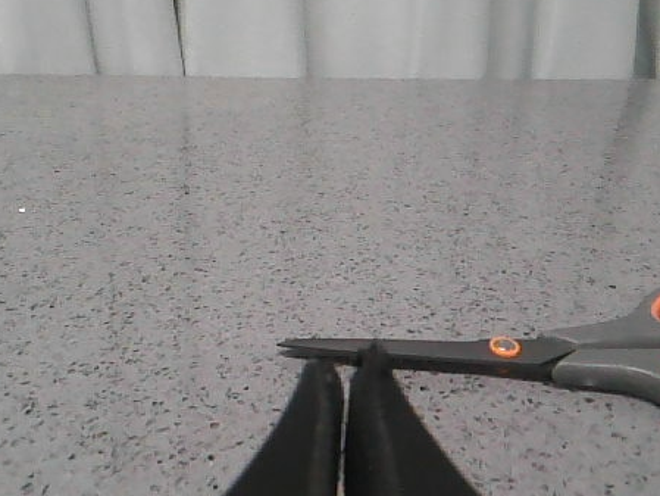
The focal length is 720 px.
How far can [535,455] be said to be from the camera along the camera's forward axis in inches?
9.01

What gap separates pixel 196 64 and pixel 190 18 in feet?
0.126

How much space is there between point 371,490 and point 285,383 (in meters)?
0.176

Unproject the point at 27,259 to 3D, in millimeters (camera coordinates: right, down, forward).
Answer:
(-138, 5, 337)

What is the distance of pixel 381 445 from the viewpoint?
0.289ft

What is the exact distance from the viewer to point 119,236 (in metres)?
0.358

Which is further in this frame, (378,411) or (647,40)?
(647,40)

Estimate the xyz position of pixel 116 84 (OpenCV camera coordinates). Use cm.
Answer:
(-17.6, -13.5, 59.7)

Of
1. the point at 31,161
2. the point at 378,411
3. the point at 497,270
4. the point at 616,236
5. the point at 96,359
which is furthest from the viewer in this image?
the point at 31,161

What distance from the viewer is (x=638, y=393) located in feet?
0.825

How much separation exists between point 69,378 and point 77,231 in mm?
121

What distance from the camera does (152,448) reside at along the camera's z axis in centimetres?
23.0

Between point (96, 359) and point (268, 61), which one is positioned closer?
point (96, 359)

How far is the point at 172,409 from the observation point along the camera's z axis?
246 mm

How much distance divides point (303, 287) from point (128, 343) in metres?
0.076

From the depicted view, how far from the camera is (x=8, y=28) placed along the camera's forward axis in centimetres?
59.2

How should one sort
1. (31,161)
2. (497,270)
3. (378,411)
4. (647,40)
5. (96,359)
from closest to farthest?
1. (378,411)
2. (96,359)
3. (497,270)
4. (31,161)
5. (647,40)

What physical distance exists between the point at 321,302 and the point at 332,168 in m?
0.154

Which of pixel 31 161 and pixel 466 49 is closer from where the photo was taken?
pixel 31 161

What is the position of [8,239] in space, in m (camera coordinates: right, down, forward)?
(-0.155, -0.005, 0.356)

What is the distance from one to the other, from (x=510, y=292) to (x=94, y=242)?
197 mm

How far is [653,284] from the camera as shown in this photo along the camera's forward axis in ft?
1.053

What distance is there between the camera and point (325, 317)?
29.6 centimetres
